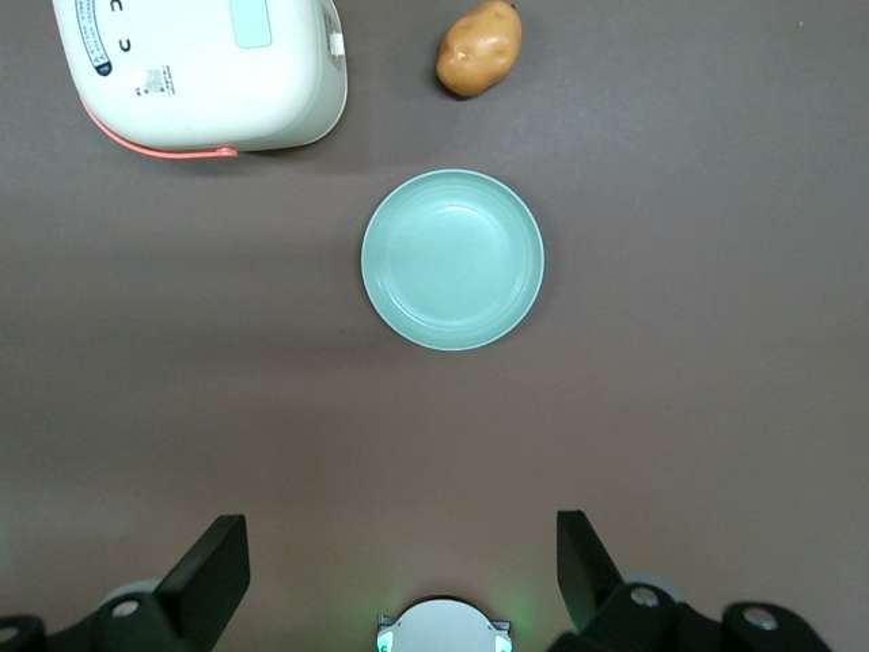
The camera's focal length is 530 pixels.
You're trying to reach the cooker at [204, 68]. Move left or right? Relative to my fingers, the cooker at [204, 68] is on my left.
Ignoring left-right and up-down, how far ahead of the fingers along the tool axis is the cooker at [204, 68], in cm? Along the gripper's pointing direction, the cooker at [204, 68] lies ahead of the fingertips by 24.5 cm.
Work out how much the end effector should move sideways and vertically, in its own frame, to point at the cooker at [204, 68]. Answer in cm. The in-plane displacement from the gripper axis to the cooker at [204, 68] amounts to 16.1 cm to the left and 20.9 cm up.
